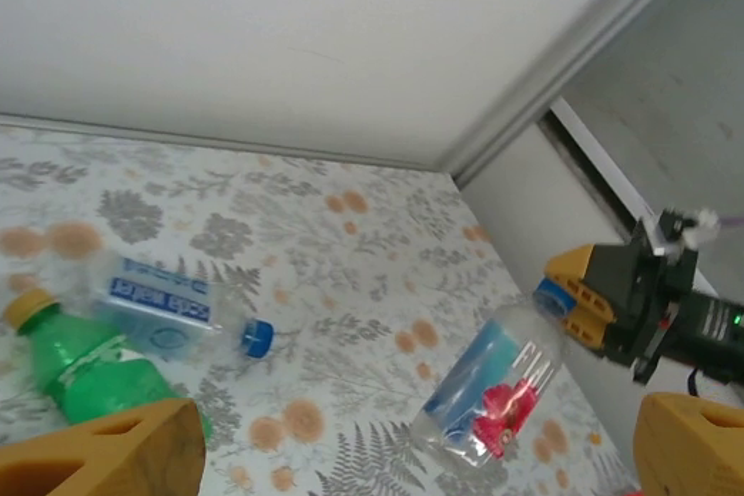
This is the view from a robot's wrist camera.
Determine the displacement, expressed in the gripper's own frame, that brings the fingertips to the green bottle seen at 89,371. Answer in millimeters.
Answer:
Left 212 mm, down 175 mm, forward 212 mm.
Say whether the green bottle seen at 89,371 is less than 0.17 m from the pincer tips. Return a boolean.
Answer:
False
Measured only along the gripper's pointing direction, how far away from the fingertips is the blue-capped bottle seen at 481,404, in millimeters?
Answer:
210 mm.
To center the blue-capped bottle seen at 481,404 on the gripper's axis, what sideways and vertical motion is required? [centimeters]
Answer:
Right 4.4 cm, down 19.8 cm.
